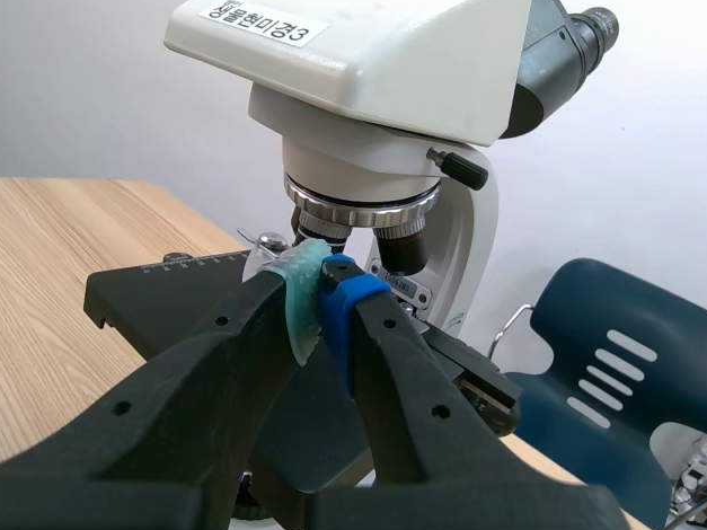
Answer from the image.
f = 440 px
Input: How far back from the lens is the revolving nosepiece at pixel x=361, y=206 (millimetres)? No need to be exact. Just the number. It may not be in the frame, in which case answer "missing".
Output: 169
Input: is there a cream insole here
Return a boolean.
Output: false
